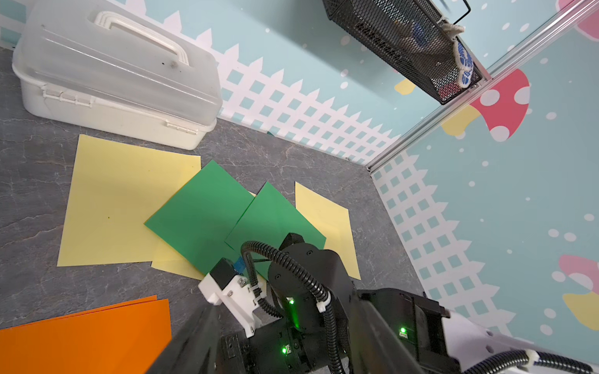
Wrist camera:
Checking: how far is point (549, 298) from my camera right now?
Approx. 675 millimetres.
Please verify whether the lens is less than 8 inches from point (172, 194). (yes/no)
No.
